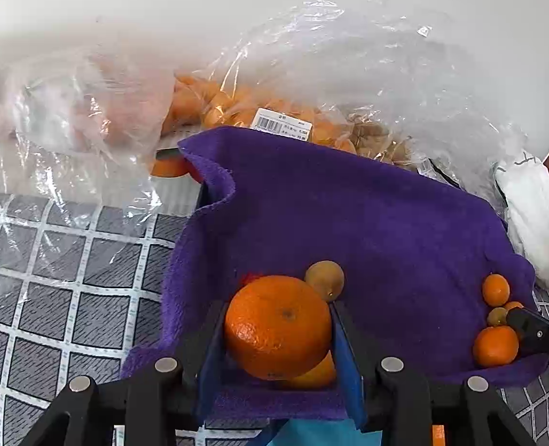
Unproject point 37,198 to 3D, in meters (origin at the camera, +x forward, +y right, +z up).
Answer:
(0.169, -0.178, 0.020)

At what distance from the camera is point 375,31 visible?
26.6 centimetres

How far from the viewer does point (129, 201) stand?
0.18 m

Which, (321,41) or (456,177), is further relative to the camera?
(456,177)

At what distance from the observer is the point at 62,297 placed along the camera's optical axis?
14.7 centimetres

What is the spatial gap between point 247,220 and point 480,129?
34.4 centimetres

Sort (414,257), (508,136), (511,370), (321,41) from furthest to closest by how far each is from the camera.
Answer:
(508,136) > (321,41) > (414,257) > (511,370)

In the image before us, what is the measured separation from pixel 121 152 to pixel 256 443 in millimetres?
207

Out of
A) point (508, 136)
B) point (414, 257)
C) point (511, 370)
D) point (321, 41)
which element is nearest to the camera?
point (511, 370)

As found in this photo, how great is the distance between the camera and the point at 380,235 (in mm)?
249

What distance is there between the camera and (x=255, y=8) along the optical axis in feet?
0.88

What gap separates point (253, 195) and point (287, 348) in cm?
15.7

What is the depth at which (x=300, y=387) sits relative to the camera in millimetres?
128

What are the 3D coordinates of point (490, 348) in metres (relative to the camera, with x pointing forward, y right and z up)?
(0.168, 0.167, -0.096)

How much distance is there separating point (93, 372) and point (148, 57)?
326 mm

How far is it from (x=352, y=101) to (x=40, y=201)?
1.076ft

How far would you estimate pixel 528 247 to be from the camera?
0.920 feet

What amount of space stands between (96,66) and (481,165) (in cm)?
50.0

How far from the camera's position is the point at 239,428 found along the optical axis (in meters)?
0.13

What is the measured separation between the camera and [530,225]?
11.42 inches

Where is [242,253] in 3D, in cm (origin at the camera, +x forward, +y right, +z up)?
(20.0, -2.2, -2.0)

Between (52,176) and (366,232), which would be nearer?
(52,176)

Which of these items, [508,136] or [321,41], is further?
[508,136]
